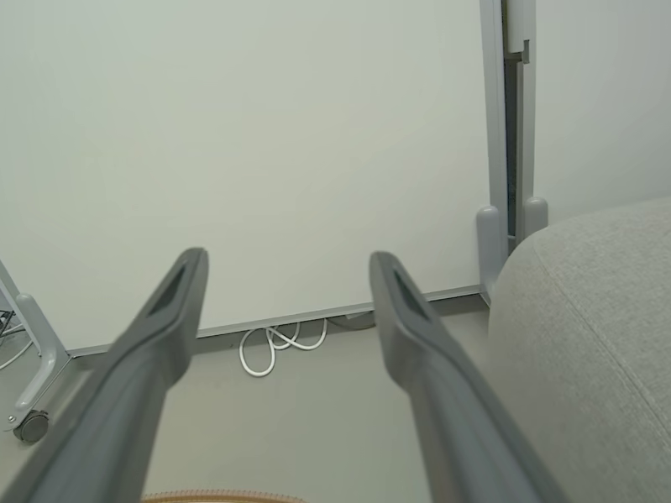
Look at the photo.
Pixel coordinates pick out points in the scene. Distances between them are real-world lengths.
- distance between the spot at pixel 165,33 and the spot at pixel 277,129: 225 millimetres.
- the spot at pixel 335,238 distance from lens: 770 millimetres.
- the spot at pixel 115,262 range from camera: 783 millimetres.
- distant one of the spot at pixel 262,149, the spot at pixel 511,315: The spot at pixel 262,149.
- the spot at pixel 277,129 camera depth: 673 millimetres.
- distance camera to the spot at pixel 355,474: 618 millimetres.
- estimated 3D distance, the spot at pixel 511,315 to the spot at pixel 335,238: 386 millimetres.
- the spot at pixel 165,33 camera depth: 597 millimetres.
